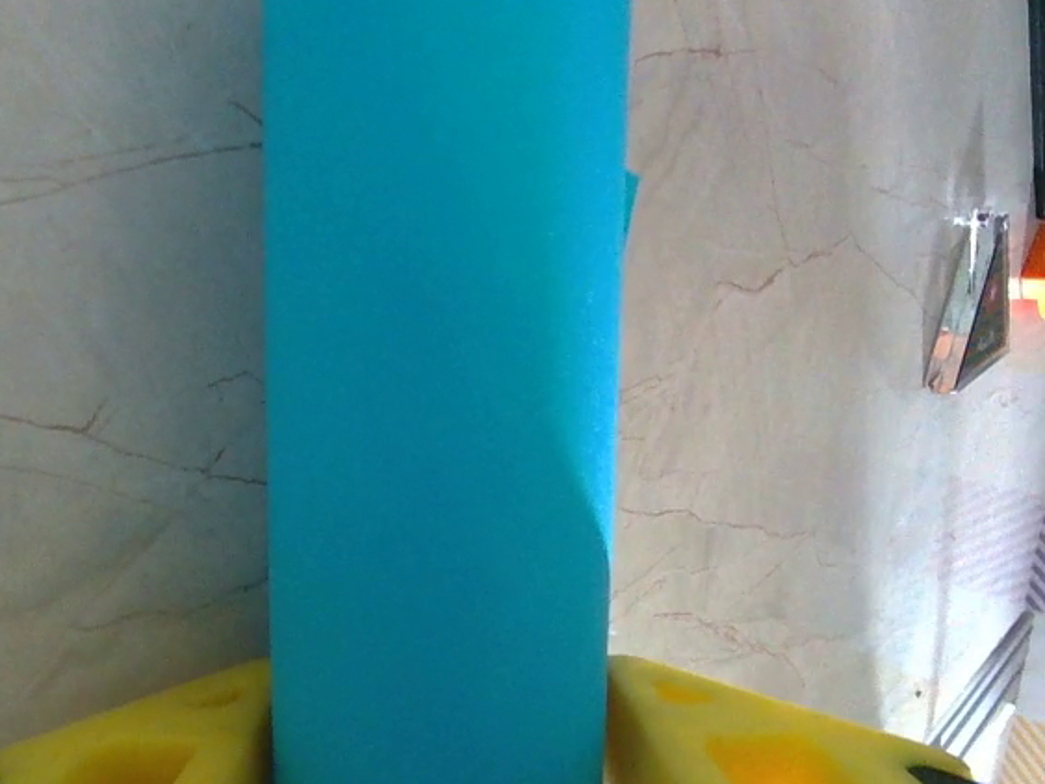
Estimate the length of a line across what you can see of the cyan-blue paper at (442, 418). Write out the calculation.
True span ~ 2.9 cm
Opposite edges: (268, 418), (615, 418)
Apparent span = 615 - 268 = 347 px
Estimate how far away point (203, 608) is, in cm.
8.9
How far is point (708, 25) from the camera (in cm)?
13.5
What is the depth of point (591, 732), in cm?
6.7
